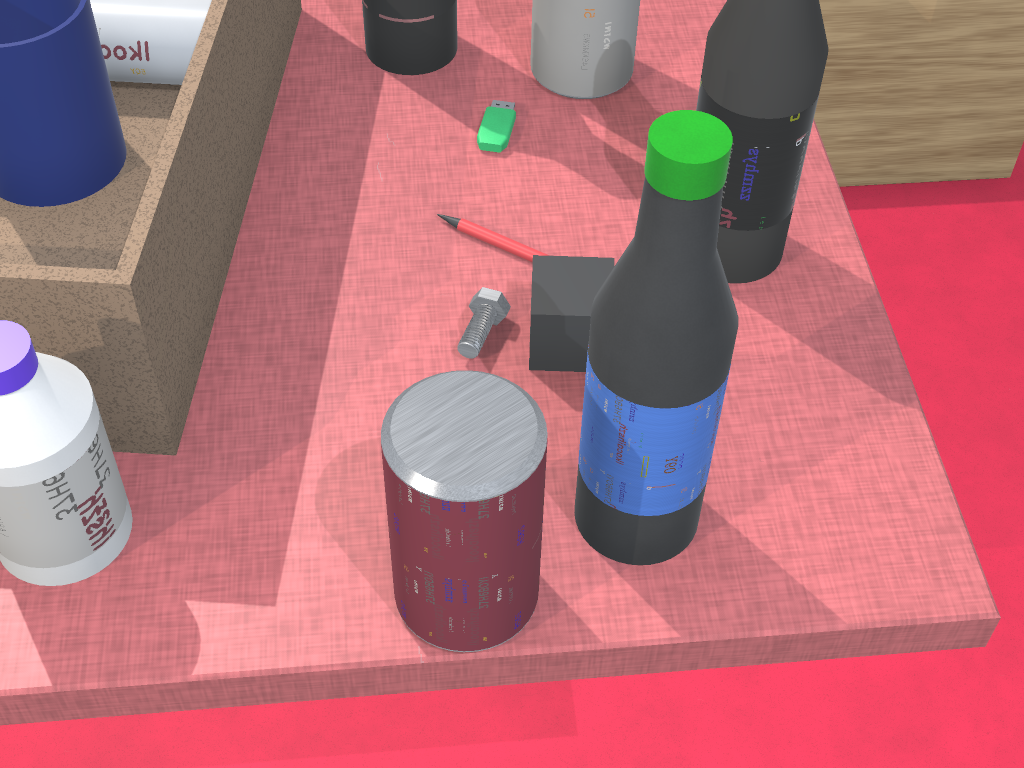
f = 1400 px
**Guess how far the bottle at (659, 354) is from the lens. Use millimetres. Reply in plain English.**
The bottle at (659, 354) sits 547 millimeters from the camera.

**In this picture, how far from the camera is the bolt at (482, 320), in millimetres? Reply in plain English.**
Seen from the camera, the bolt at (482, 320) lies at a depth of 736 millimeters.

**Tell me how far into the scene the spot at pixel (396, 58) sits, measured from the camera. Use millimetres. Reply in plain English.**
The spot at pixel (396, 58) lies at roughly 886 millimeters from the camera.

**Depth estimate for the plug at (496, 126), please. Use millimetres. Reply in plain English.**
The estimated depth of the plug at (496, 126) from the camera is 850 millimeters.

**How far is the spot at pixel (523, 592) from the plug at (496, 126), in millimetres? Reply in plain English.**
The 3D distance between the spot at pixel (523, 592) and the plug at (496, 126) comes to 349 millimeters.

